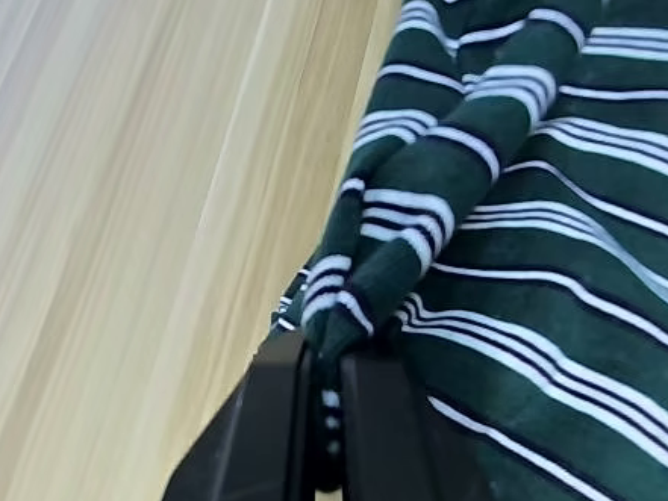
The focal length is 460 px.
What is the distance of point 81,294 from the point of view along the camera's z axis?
28.6 centimetres

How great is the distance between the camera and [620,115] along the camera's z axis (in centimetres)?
14.4

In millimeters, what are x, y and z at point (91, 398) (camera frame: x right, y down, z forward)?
(-132, 81, 238)

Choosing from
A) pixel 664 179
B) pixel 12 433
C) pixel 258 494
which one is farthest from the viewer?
pixel 12 433

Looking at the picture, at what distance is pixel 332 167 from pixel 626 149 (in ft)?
0.36

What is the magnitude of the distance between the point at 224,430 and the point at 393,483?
2.4 cm

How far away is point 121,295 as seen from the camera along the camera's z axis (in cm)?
26.3

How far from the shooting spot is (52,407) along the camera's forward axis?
0.827 ft

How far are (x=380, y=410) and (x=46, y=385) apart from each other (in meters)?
0.28

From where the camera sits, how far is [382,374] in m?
0.07

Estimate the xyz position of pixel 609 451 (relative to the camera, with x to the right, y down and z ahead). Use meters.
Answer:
(0.066, 0.049, 0.109)

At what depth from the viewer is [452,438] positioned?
6.1 cm

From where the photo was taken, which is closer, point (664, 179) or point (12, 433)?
point (664, 179)

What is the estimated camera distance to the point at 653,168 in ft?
0.44

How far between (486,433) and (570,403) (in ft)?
0.07

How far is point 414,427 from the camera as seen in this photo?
6.1 centimetres

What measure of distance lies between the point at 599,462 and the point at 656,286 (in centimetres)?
4.7

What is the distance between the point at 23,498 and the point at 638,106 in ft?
1.07

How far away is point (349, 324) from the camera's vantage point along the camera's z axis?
0.256 feet

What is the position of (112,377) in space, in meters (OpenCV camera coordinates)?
(-0.119, 0.069, 0.237)

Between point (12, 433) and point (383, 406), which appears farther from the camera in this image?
point (12, 433)

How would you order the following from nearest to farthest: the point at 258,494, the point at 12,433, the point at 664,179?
the point at 258,494 < the point at 664,179 < the point at 12,433
